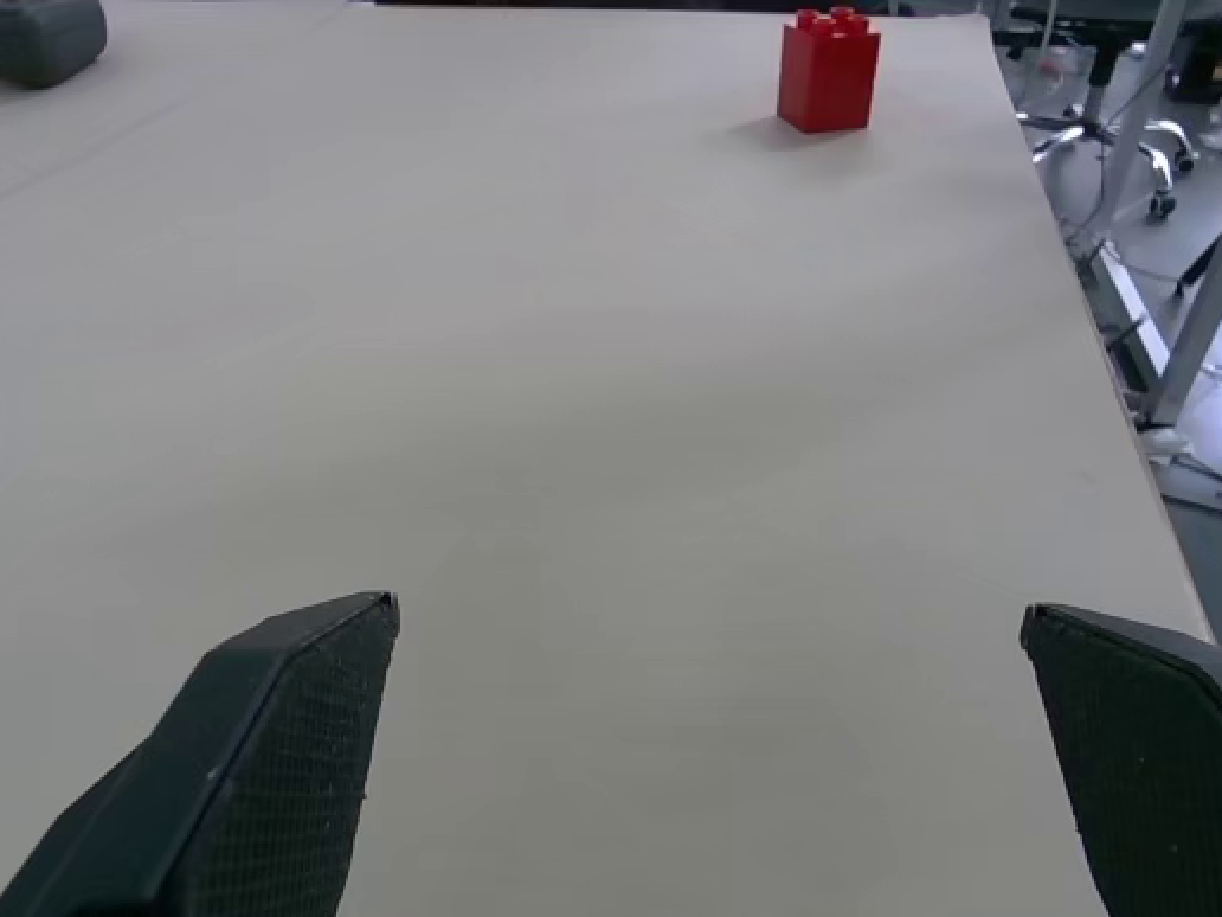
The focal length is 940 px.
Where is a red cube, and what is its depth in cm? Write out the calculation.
Pixel: (827, 69)
Endpoints: (783, 66), (875, 73)
Size in the image = √((875 − 783)² + (73 − 66)²) = 92 px
Real size ≈ 4.1 cm
Depth = focal length × real size / size in the image = 940 × 4.1 / 92 = 41.9 cm
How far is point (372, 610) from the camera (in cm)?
9.6
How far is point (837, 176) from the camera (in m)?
0.38
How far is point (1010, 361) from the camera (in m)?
0.27
